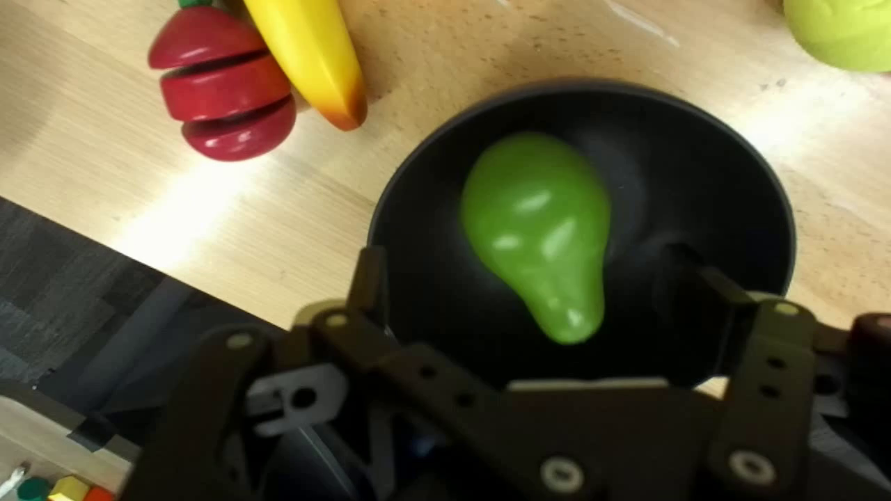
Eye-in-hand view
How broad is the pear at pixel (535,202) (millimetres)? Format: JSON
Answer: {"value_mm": 58}
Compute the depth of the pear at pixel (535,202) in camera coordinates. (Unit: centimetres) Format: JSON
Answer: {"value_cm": 20.1}
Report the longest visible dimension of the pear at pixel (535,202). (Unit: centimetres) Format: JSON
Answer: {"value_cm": 8.2}
